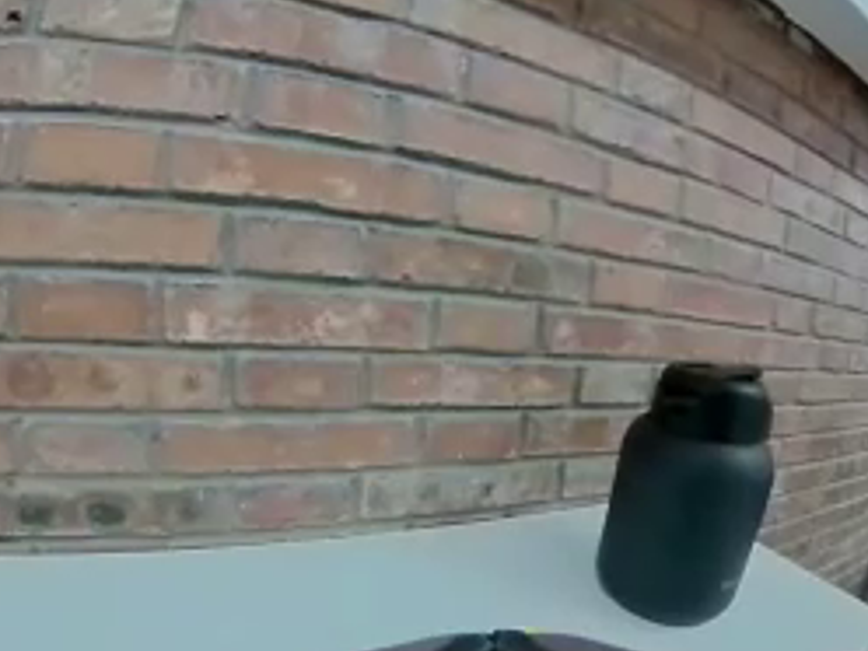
**Question:** Estimate the bottle @ column 694, row 474's real width, not how big it looks in the image. Roughly is fine.
**Answer:** Approx. 13 cm.

